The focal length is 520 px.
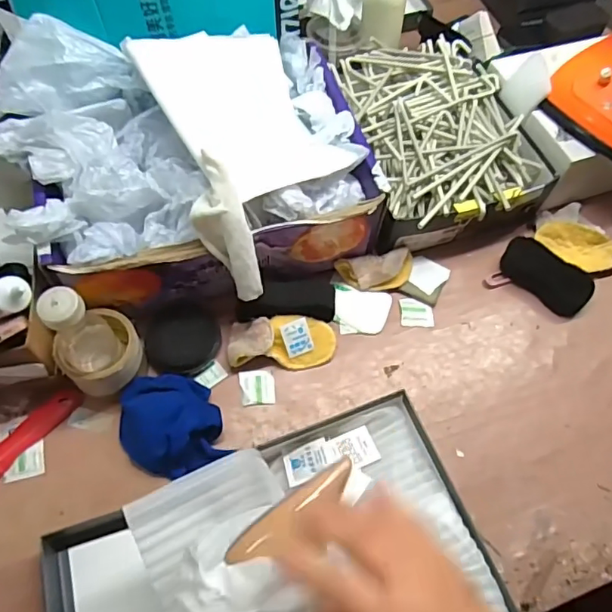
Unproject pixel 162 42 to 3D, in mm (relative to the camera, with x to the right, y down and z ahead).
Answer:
(-170, -312, 622)

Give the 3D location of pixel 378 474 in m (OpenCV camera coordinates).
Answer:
(0.073, 0.171, 0.534)

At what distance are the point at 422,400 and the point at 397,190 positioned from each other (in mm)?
286

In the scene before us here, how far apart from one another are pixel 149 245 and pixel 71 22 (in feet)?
0.995

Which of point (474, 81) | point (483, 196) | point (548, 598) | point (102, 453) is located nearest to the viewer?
point (548, 598)

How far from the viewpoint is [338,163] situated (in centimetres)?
64.0

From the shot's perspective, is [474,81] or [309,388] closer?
[309,388]

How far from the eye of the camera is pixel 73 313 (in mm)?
508

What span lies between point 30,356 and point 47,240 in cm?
12.7

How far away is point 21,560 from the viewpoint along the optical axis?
22.13 inches

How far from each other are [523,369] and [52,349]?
0.578 meters

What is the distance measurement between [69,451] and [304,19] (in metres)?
0.711

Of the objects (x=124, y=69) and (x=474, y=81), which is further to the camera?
(x=474, y=81)

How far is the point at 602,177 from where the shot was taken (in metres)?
0.764

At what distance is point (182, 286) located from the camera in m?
0.651

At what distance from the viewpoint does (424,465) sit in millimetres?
546

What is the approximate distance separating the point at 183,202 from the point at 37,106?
0.227m

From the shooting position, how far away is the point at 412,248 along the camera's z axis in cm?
73.2

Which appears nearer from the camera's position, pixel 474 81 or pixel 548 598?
pixel 548 598

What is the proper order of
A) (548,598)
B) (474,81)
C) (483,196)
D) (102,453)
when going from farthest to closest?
(474,81) → (483,196) → (102,453) → (548,598)

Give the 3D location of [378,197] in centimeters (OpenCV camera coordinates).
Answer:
(8.7, -13.0, 62.8)

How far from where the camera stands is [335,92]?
2.317ft

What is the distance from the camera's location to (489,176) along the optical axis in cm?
71.7
